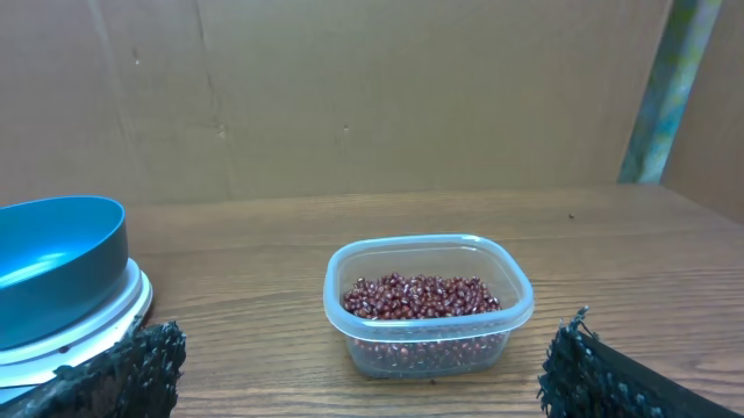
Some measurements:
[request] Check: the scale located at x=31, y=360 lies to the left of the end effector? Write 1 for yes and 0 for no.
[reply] 1
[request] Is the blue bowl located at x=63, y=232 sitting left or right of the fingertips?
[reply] Left
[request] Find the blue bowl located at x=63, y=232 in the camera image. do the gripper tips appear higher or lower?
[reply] Lower
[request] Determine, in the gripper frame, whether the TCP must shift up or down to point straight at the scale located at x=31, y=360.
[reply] Down
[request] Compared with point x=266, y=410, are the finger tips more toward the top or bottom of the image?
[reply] Top
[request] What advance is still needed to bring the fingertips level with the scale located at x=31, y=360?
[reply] About 14.2 centimeters
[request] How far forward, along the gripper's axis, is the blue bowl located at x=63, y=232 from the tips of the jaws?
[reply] About 26.5 centimeters
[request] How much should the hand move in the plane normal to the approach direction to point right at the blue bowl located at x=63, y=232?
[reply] Left by 31.6 centimeters, down by 11.2 centimeters
